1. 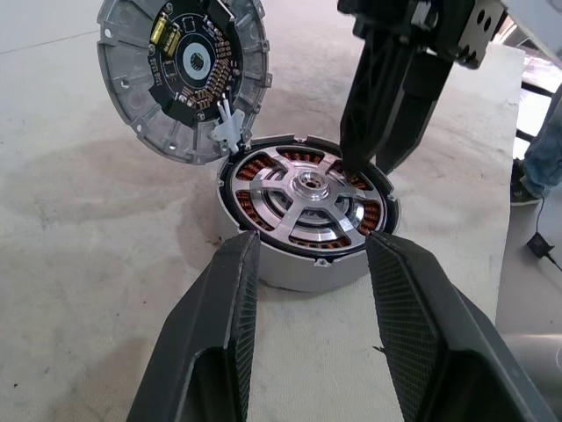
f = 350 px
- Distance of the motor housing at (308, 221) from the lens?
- Close to 6.6 in.
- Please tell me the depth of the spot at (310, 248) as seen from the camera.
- Roughly 6.1 in.
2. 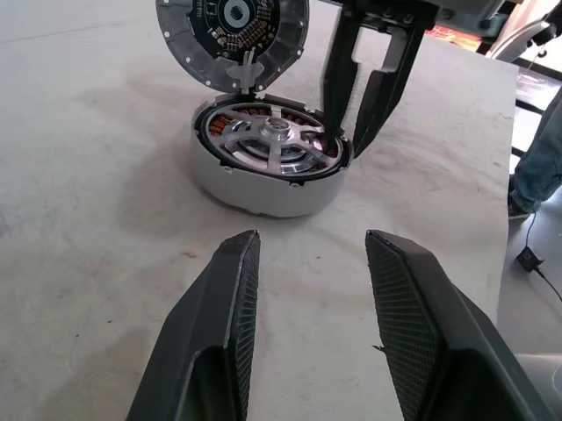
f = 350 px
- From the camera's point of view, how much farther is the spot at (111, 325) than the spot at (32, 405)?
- The spot at (111, 325) is 1.0 in farther back.
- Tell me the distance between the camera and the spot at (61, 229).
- The depth is 6.6 in.
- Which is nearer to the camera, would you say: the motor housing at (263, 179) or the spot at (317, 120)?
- Should be the motor housing at (263, 179).
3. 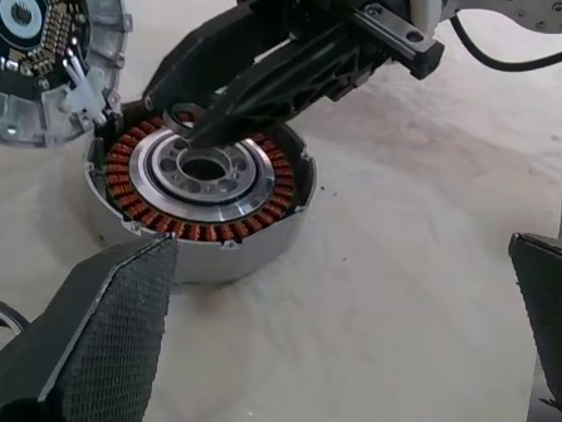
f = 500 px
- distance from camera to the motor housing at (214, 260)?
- Depth: 6.8 in.
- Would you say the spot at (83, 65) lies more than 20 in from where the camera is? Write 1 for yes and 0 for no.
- 0
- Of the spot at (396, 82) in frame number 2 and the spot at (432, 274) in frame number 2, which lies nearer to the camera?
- The nearer one is the spot at (432, 274) in frame number 2.
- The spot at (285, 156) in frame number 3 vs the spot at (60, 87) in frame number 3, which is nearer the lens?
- The spot at (60, 87) in frame number 3 is closer to the camera.
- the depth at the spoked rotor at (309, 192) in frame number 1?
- About 7.1 in.
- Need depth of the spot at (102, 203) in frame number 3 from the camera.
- Estimated at 6.8 in.
